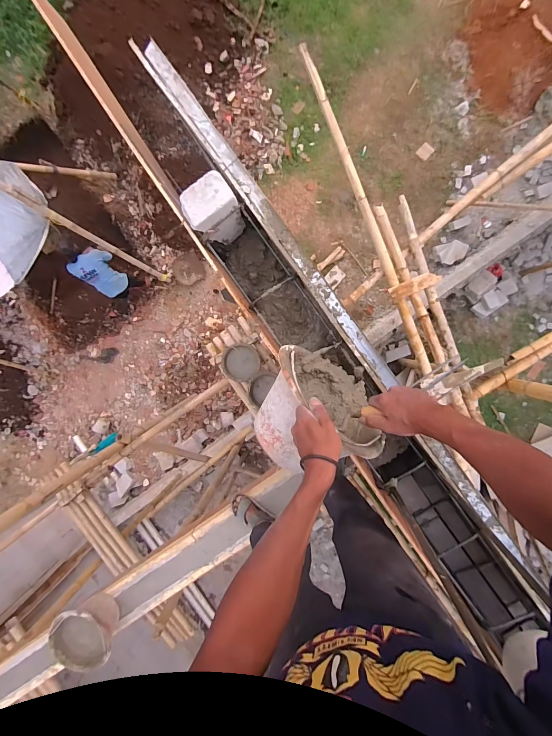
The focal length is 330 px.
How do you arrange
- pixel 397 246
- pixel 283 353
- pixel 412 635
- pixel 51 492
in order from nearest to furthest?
pixel 412 635, pixel 283 353, pixel 51 492, pixel 397 246

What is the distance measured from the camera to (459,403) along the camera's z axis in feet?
7.254

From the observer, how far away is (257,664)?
34.9 cm

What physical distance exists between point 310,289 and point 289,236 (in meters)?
0.121

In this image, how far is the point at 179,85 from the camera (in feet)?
2.314

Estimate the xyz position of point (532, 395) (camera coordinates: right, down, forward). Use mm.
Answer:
(1644, 177, 2082)

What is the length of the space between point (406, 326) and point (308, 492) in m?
2.048

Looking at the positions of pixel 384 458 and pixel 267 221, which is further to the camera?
pixel 384 458

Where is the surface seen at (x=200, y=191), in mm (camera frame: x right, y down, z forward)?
(-159, -372, 688)

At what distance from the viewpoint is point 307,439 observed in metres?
0.469

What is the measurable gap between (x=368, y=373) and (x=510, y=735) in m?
0.582

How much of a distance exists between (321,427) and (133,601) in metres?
1.547

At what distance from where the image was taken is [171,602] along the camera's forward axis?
2243 mm

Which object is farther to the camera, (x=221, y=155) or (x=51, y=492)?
(x=51, y=492)

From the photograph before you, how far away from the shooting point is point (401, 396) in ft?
1.694

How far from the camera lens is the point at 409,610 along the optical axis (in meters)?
0.538

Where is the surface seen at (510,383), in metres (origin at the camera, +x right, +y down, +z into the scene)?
(1.644, 0.109, 2.279)

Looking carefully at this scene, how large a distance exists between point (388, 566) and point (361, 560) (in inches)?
2.98

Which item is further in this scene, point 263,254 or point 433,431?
point 263,254

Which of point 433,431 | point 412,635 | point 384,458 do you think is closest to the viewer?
point 412,635

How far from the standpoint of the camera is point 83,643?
1357 millimetres

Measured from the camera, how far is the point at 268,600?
0.378 metres

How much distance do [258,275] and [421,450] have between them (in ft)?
1.963
